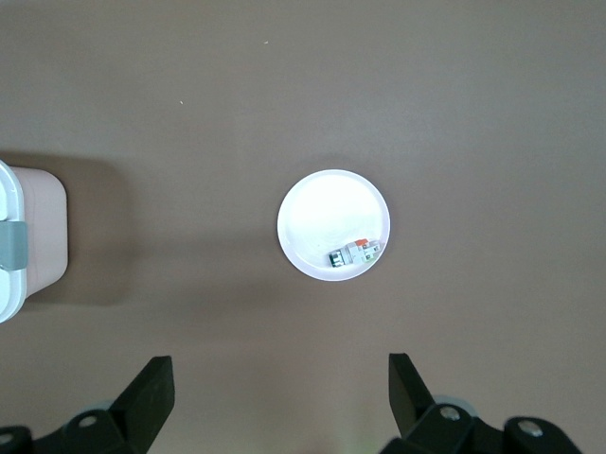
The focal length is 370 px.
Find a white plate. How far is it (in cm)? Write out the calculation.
Pixel: (333, 208)
Edge pixels: (277, 225), (389, 225)
Size in pixels = 389 - 277 = 112 px
True size: about 18.5 cm
Depth = focal length * true size / size in pixels = 370 * 18.5 / 112 = 61.1 cm
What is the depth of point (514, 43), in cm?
57.4
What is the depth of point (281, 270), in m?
0.632
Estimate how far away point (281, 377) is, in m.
0.660
